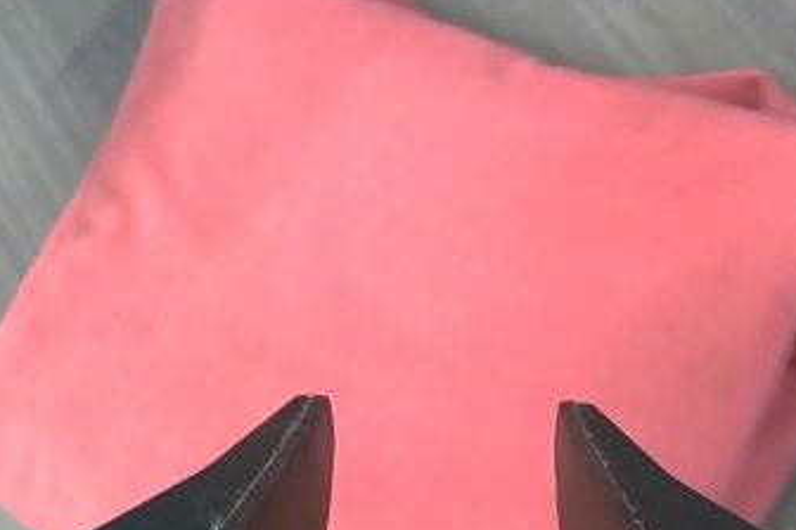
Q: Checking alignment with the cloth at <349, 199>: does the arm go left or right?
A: left
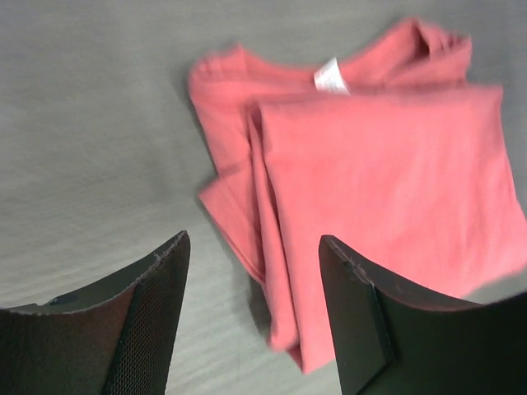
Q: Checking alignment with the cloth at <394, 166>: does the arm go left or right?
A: right
